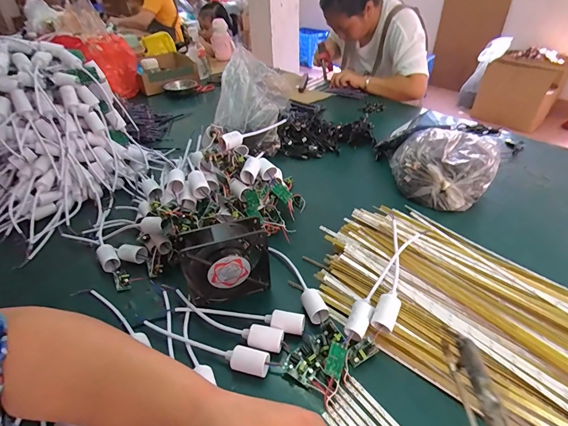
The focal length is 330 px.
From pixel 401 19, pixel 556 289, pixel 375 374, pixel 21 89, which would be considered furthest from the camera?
pixel 401 19

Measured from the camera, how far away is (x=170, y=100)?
1411 millimetres

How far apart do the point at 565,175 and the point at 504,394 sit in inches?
25.89

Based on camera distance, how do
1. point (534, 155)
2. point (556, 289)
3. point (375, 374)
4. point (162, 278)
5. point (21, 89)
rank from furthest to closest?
1. point (534, 155)
2. point (21, 89)
3. point (162, 278)
4. point (556, 289)
5. point (375, 374)

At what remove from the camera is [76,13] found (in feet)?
5.04

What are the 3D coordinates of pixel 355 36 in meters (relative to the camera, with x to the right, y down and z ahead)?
(0.272, -0.675, 1.265)

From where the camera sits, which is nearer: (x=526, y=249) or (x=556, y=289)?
(x=556, y=289)

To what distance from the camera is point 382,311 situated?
1.410 ft

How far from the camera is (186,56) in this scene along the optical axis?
1651mm

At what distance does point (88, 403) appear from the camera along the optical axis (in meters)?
0.26

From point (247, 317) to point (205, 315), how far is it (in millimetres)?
66

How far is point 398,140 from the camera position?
824 millimetres

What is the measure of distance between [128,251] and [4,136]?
38.5 centimetres

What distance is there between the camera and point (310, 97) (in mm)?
1347

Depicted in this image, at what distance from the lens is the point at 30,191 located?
27.36 inches

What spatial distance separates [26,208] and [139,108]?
1.844ft

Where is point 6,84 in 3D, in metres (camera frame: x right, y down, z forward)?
(-0.579, -0.267, 0.689)

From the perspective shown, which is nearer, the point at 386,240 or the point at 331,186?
the point at 386,240

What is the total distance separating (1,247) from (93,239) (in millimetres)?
158

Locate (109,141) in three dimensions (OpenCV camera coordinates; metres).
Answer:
(-0.419, -0.172, 0.793)

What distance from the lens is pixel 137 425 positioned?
0.24 metres

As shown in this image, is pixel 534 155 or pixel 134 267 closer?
pixel 134 267

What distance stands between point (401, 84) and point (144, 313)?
1158mm
